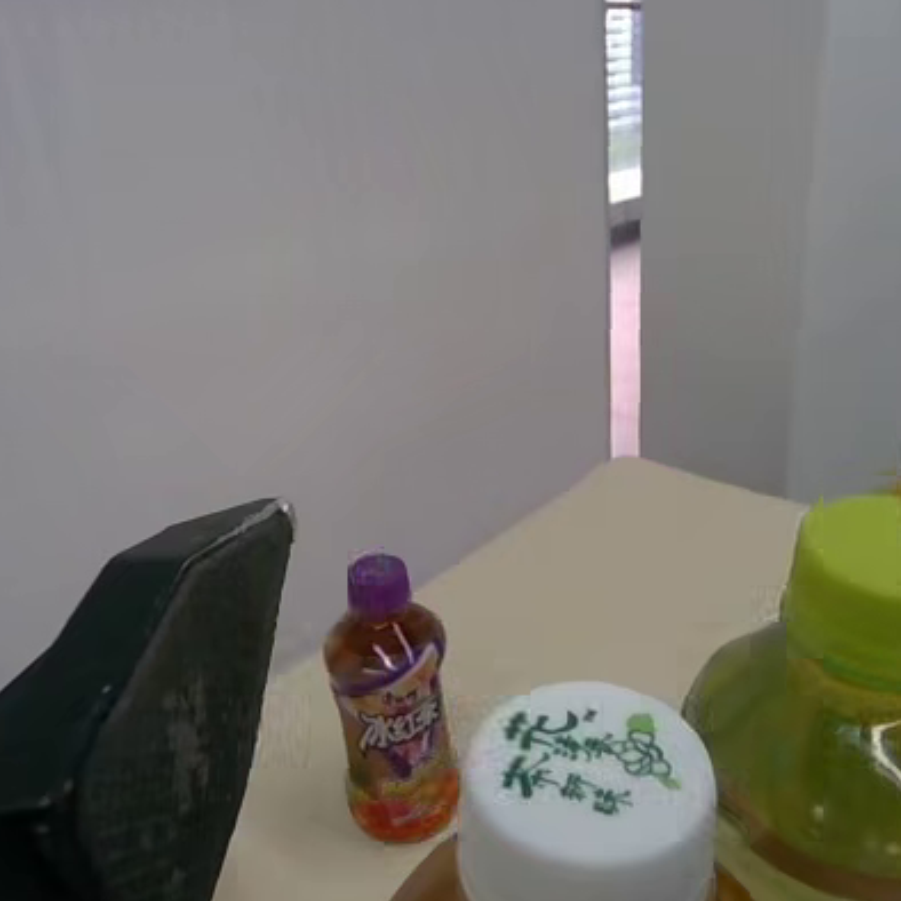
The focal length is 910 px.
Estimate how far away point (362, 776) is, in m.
0.444
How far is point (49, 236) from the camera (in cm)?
55.4
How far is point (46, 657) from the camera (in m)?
0.065
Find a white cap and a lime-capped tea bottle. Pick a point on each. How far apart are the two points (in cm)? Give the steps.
White cap: pixel (588, 803), depth ≈ 9.0 cm
Lime-capped tea bottle: pixel (579, 879), depth ≈ 8.5 cm
Difference in the image plane ≈ 0.6 cm
Depth difference = 9.0 − 8.5 = 0.5 cm
Distance = √(difference in the image plane² + depth difference²) = √(0.6² + 0.5²) = 0.8 cm
